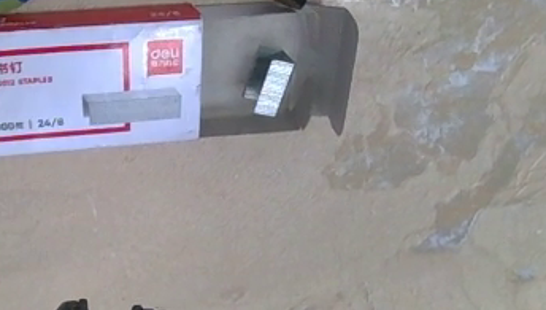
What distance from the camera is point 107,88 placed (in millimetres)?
186

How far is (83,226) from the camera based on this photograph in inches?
8.74

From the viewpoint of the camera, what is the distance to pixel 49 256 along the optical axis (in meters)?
0.224

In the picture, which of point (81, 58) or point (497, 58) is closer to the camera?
point (81, 58)

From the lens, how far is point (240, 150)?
0.228 metres

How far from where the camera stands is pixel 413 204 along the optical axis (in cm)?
26.3

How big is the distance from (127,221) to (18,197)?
0.124ft

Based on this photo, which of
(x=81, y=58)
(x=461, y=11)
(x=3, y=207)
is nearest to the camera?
(x=81, y=58)

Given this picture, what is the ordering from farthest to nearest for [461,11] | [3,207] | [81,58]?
[461,11]
[3,207]
[81,58]

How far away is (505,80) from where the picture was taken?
24.9 cm

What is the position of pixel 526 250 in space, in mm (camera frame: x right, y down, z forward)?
(100, 39, 295)

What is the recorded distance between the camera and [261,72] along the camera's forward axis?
0.202m

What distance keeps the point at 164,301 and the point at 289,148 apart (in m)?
0.074

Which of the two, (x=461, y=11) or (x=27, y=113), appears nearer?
(x=27, y=113)

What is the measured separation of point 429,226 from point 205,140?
9.9cm

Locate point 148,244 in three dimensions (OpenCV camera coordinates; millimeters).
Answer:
(-44, 31, 234)

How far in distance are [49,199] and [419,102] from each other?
0.416 ft

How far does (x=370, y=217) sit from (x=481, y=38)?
71 mm

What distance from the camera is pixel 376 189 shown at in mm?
255

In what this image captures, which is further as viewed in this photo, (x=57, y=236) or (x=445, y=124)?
(x=445, y=124)

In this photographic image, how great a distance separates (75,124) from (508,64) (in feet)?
0.477

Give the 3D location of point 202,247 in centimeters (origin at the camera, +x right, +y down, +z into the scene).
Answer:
(-2.6, 3.3, 24.2)

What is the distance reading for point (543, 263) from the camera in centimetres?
30.1
